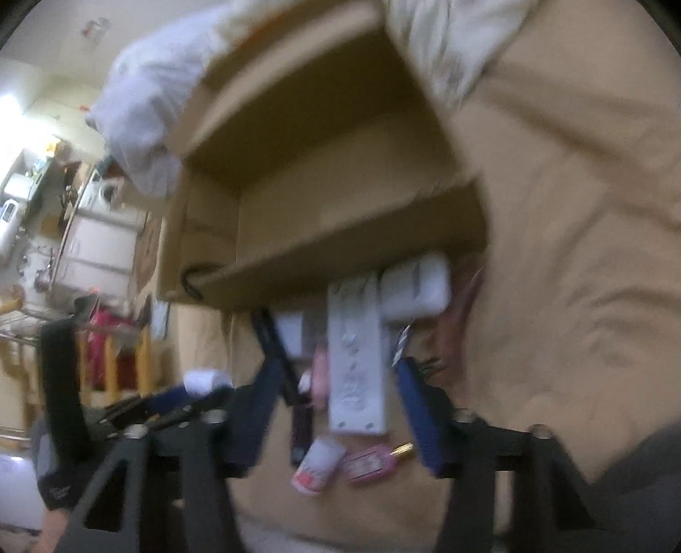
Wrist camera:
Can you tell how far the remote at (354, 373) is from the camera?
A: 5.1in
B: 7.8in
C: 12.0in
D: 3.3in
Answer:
B: 7.8in
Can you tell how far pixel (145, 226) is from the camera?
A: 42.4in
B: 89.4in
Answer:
B: 89.4in
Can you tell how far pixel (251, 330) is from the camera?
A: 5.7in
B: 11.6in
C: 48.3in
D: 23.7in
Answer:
B: 11.6in
